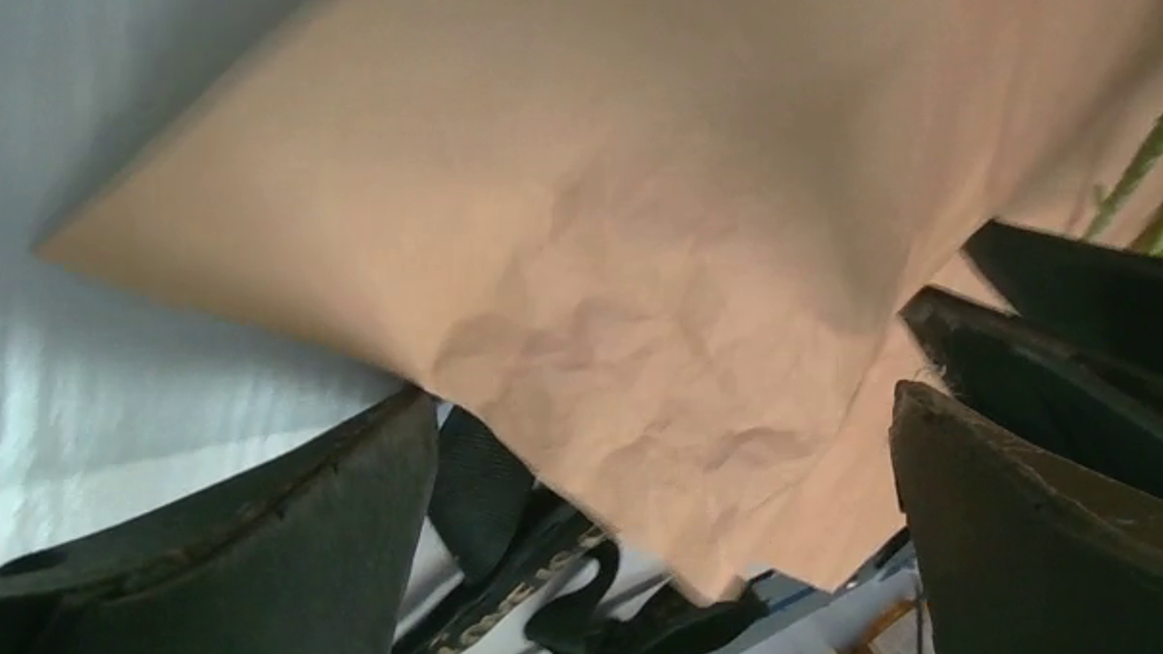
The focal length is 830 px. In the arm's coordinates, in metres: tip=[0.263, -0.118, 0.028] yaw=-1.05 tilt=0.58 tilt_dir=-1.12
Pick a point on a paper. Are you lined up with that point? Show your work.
Paper: at (592, 169)
Going straight down, the gripper lands at: (630, 360)
Error right in the picture ≈ 0.000 m
Error up in the picture ≈ 0.043 m
Picture right, in the arm's axes = (cos(yaw), sin(yaw)) = (cos(-1.05), sin(-1.05)) = (0.498, -0.867)
Picture up, in the arm's axes = (-sin(yaw), cos(yaw)) = (0.867, 0.498)
Move = error right × picture right + error up × picture up = 0.000 × (0.498, -0.867) + 0.043 × (0.867, 0.498) = (0.037, 0.021) m
Goal = tip + move = (0.263, -0.118) + (0.037, 0.021) = (0.300, -0.097) m
Distance to move = √(0.037² + 0.021²) = 0.043 m
Lined up (within 0.02 m)? 0.043 ≥ 0.02, so no
